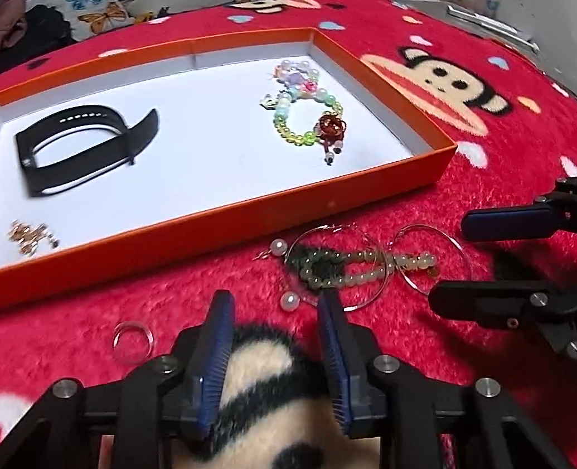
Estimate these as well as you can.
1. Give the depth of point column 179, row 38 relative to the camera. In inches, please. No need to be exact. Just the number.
12
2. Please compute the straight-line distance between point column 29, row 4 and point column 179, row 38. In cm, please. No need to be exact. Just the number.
141
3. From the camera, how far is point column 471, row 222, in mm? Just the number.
172
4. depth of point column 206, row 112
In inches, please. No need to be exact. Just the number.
9
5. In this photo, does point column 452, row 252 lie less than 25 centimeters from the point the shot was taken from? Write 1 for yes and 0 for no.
1
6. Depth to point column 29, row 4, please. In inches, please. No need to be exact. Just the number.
36
